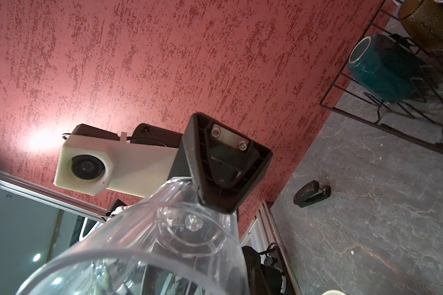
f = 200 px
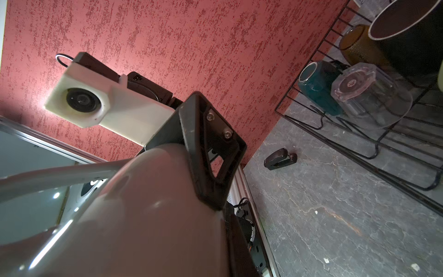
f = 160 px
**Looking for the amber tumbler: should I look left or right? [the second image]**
Right.

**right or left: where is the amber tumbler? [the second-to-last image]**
Right.

